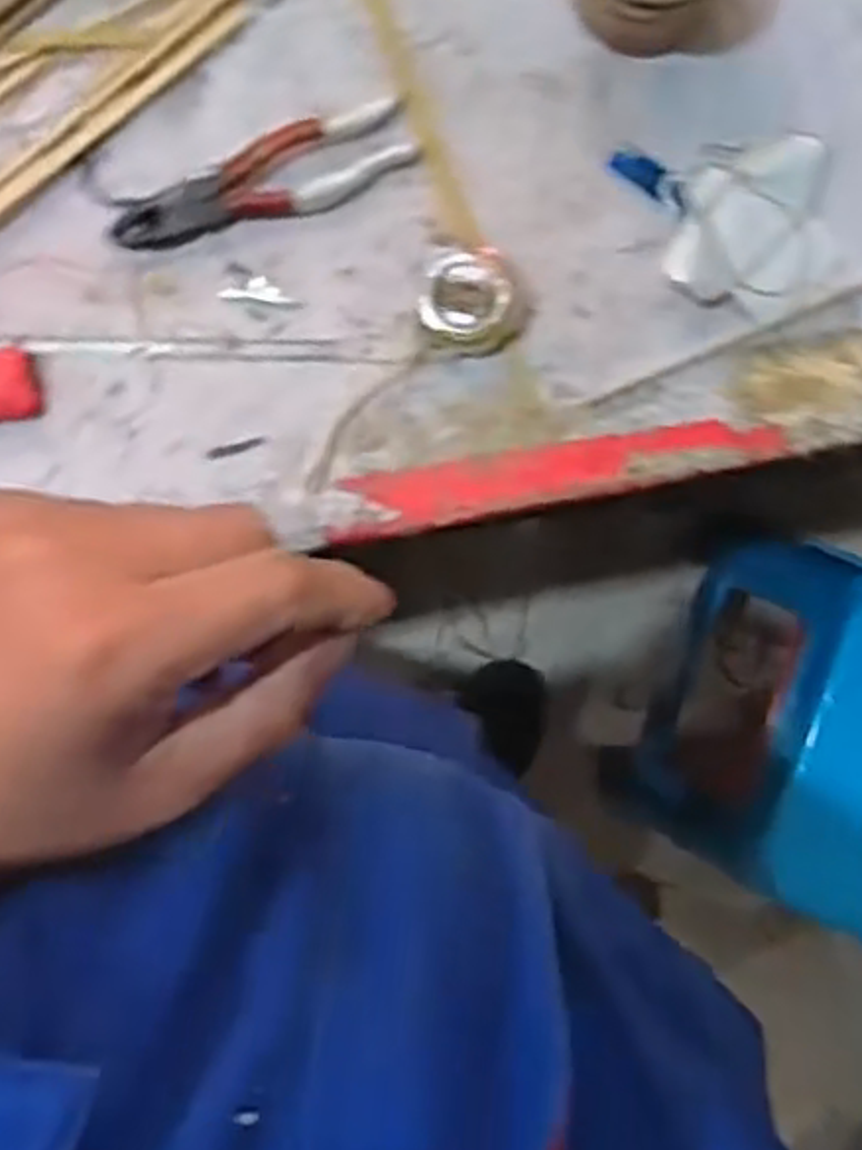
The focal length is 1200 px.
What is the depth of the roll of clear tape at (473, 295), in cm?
67.3
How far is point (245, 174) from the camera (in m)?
0.672
